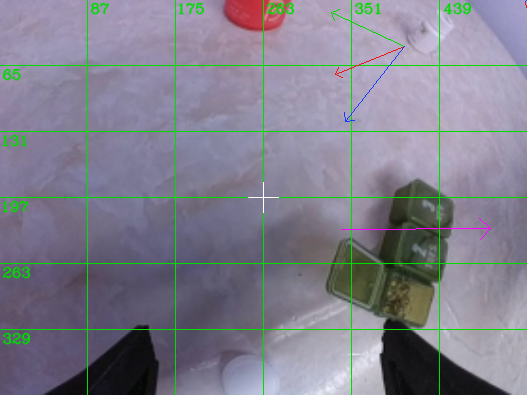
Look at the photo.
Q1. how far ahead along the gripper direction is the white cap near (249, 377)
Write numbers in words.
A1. two centimetres

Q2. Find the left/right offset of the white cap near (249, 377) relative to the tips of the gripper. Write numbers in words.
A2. one centimetre to the left

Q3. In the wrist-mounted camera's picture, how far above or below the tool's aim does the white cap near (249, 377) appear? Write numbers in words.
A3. six centimetres down

